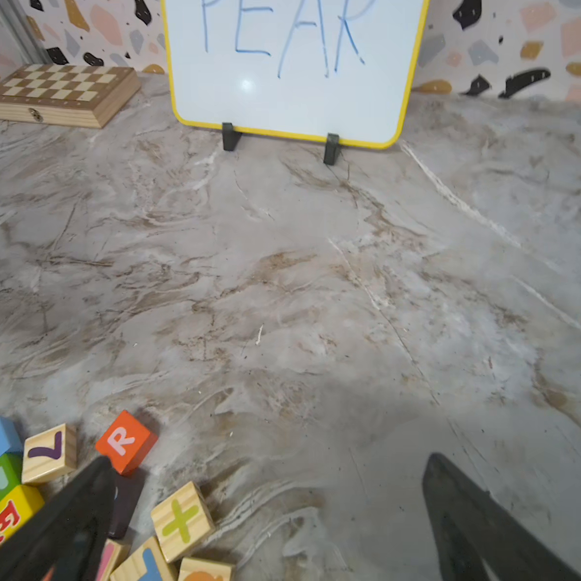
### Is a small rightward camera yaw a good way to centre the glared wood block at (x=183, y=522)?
No

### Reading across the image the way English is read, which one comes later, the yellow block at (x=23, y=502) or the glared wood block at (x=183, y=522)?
The glared wood block

